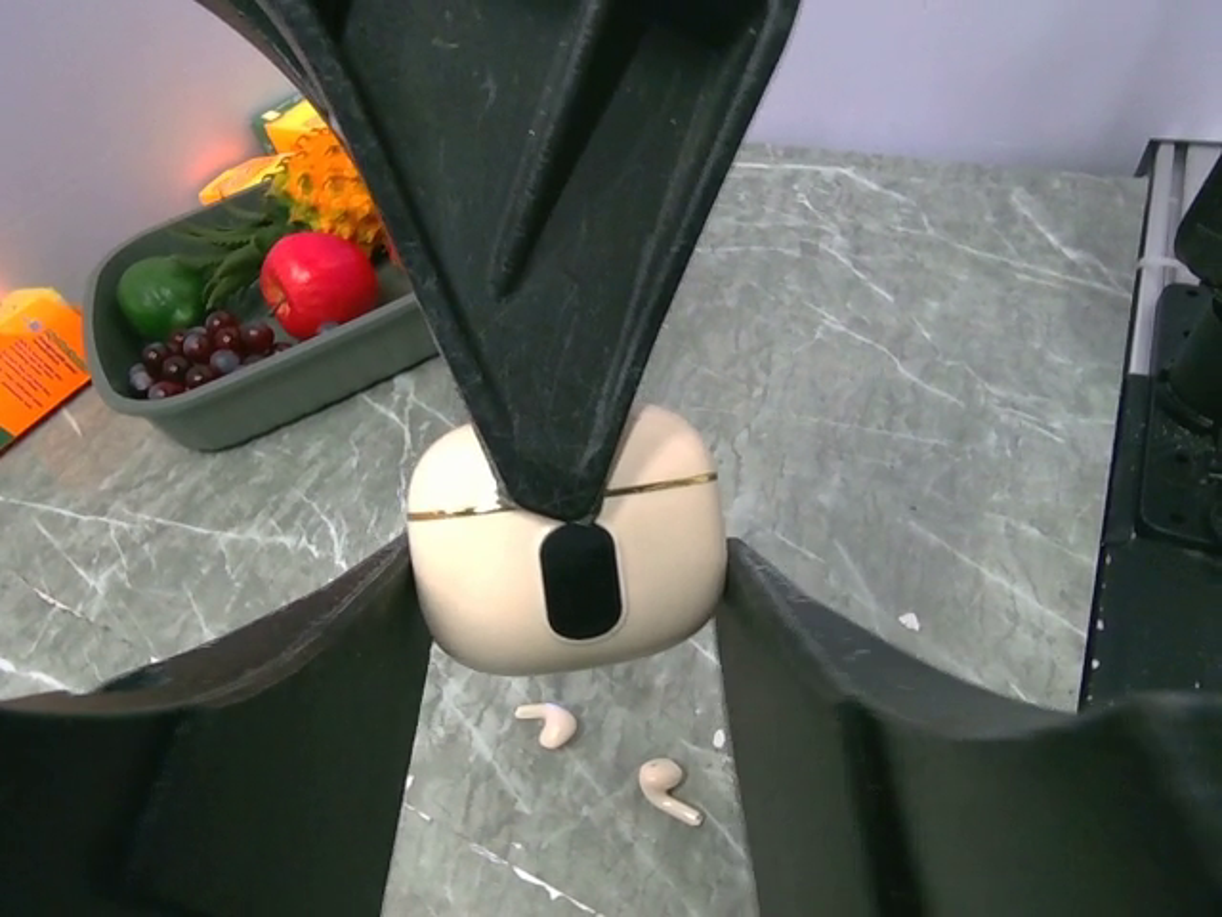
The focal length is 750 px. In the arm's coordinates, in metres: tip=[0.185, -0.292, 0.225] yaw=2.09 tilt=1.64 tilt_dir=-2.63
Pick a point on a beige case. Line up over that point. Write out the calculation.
Beige case: pixel (478, 572)
Spot straight below the gripper: (578, 552)
Gap right in the image ≈ -0.010 m
Gap up in the image ≈ -0.022 m
Image right, in the arm's axes = (cos(yaw), sin(yaw)) = (cos(2.09), sin(2.09)) = (-0.496, 0.868)
Image up, in the arm's axes = (-sin(yaw), cos(yaw)) = (-0.868, -0.496)
Move = gap right × image right + gap up × image up = -0.010 × (-0.496, 0.868) + (-0.022) × (-0.868, -0.496) = (0.024, 0.002) m
New position = tip + move = (0.185, -0.292) + (0.024, 0.002) = (0.209, -0.290) m
Distance to move = √(0.024² + 0.002²) = 0.024 m
Lined up to begin with (within 0.02 m)? 0.024 ≥ 0.02, so no
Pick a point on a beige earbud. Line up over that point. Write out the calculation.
Beige earbud: pixel (659, 774)
Spot straight below the gripper: (578, 552)
Gap right in the image ≈ -0.004 m
Gap up in the image ≈ 0.032 m (measured in the arm's xy plane; from this camera angle, the point appears below the landing spot)
Image right, in the arm's axes = (cos(yaw), sin(yaw)) = (cos(2.09), sin(2.09)) = (-0.496, 0.868)
Image up, in the arm's axes = (-sin(yaw), cos(yaw)) = (-0.868, -0.496)
Move = gap right × image right + gap up × image up = -0.004 × (-0.496, 0.868) + 0.032 × (-0.868, -0.496) = (-0.026, -0.019) m
New position = tip + move = (0.185, -0.292) + (-0.026, -0.019) = (0.159, -0.311) m
Distance to move = √((-0.026)² + (-0.019)²) = 0.032 m
Lined up to begin with (within 0.02 m)? 0.032 ≥ 0.02, so no
